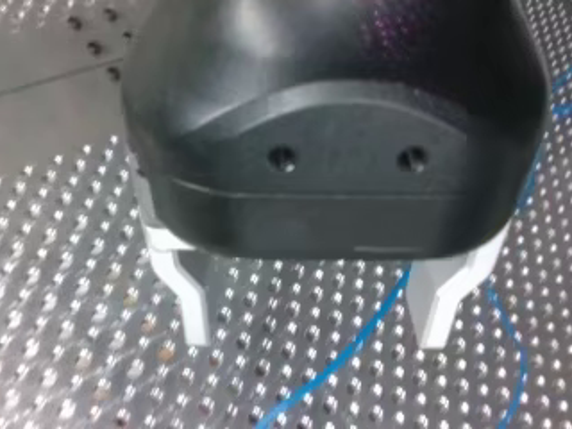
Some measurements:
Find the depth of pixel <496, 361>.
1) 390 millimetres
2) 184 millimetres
1

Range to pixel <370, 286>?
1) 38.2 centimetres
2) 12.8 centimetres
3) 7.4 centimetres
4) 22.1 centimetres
1

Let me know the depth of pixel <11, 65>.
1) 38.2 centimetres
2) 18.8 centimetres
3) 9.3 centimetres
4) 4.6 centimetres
1

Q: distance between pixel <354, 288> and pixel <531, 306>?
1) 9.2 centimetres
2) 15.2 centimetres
2

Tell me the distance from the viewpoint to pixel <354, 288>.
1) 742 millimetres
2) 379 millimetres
2

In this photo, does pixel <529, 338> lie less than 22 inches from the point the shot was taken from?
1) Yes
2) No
1

